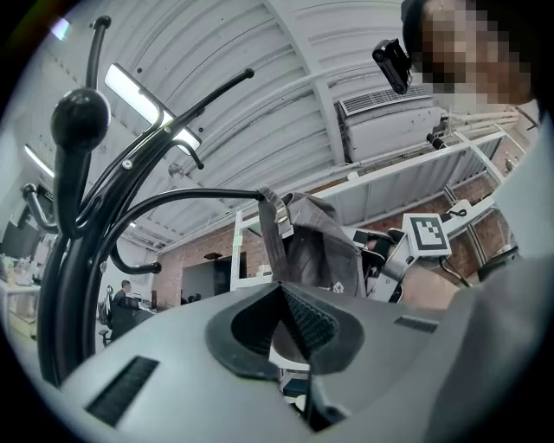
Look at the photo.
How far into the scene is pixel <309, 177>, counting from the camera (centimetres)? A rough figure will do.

It's roughly 156 cm from the lens.

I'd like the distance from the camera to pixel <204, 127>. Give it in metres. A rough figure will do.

About 1.14 m.

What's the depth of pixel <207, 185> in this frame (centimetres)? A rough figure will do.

Pixel <207, 185> sits about 185 cm away.

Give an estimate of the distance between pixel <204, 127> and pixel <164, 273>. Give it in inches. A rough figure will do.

It's about 135 in.

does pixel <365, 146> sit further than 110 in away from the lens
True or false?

false

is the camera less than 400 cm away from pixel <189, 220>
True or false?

true

